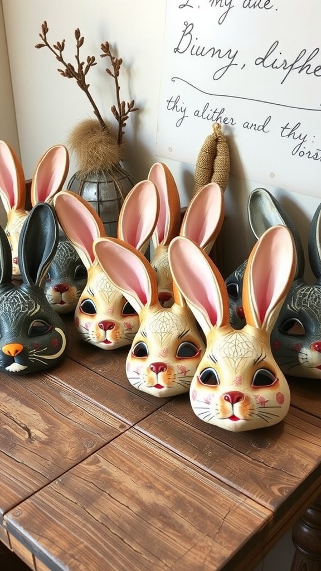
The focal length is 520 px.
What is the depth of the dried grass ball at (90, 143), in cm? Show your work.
Edge pixels: (93, 119), (93, 173)
Actual size ≈ 9.1 cm
Apparent size = 173 − 119 = 54 px
Distance = focal length × actual size / apparent size = 520 × 9.1 / 54 = 87.6 cm
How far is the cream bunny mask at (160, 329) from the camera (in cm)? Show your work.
Edge pixels: (123, 241), (164, 397)
Actual size ≈ 19.9 cm
Apparent size = √((164 − 123)² + (397 − 241)²) = 161 px
Distance = focal length × actual size / apparent size = 520 × 19.9 / 161 = 64.3 cm
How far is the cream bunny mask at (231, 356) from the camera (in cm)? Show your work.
Edge pixels: (263, 233), (282, 419)
Actual size ≈ 21.2 cm
Apparent size = √((282 − 263)² + (419 − 233)²) = 187 px
Distance = focal length × actual size / apparent size = 520 × 21.2 / 187 = 59.0 cm
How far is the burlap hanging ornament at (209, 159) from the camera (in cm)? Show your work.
Edge pixels: (218, 123), (193, 195)
Actual size ≈ 11.7 cm
Apparent size = √((218 − 193)² + (195 − 123)²) = 76 px
Distance = focal length × actual size / apparent size = 520 × 11.7 / 76 = 80.1 cm
